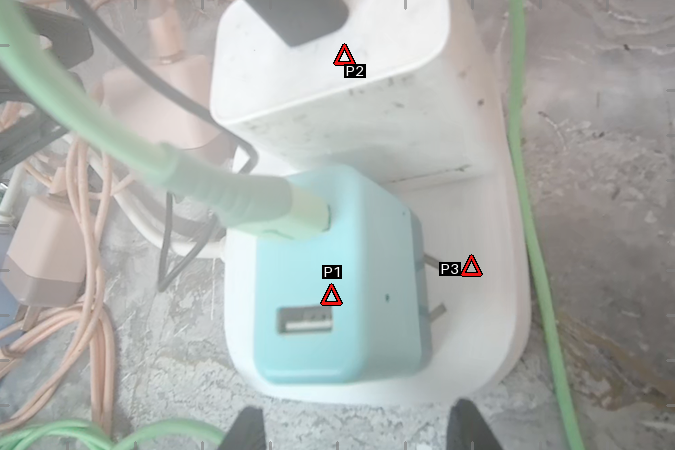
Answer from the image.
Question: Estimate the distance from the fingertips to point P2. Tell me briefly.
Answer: Around 2.8 inches to point P2.

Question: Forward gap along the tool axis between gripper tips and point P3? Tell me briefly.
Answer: Roughly 1.3 inches.

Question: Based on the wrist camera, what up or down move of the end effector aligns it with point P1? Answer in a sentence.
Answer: I'd say 1.1 inches up.

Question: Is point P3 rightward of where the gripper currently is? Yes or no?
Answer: Yes.

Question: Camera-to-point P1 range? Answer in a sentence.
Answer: I'd estimate 3.4 inches.

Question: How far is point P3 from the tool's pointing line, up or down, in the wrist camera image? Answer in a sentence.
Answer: Offset is 0.5 inches up.

